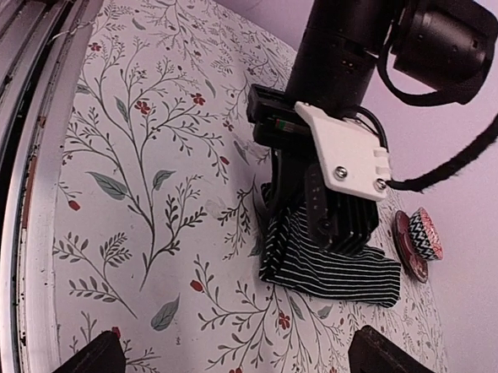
Test item: indicate whether the striped cloth located at x=295, y=263 is located left or right of the gripper.

Right

what depth is the striped cloth located at x=295, y=263 at

About 25.8 centimeters

